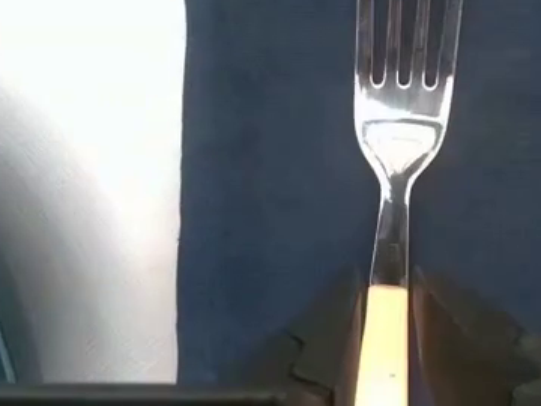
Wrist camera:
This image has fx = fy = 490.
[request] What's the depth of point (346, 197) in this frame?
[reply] about 12.8 cm
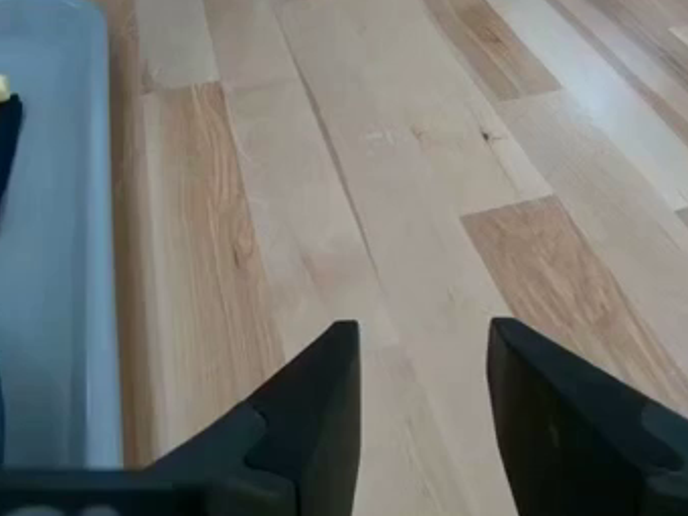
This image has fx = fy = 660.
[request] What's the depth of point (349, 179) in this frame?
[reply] about 30.9 cm
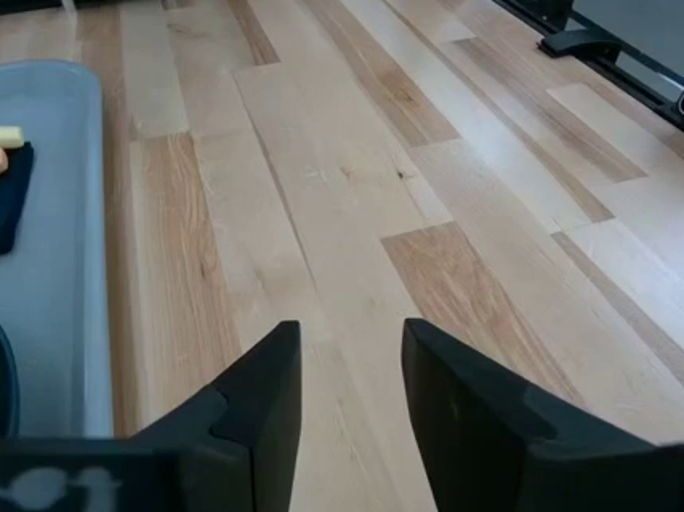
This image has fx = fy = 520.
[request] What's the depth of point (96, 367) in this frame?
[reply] about 20.4 cm
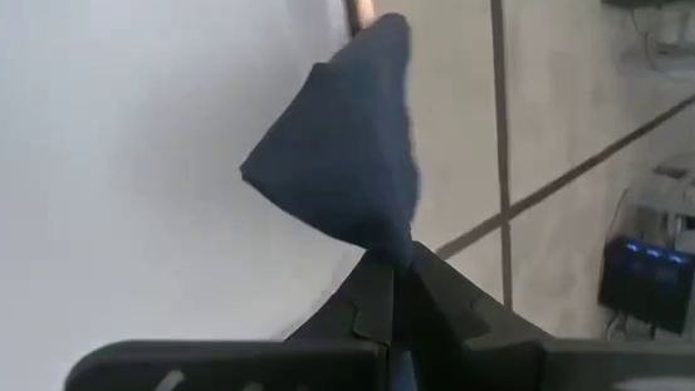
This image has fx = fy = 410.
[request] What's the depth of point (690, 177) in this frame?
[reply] about 283.6 cm
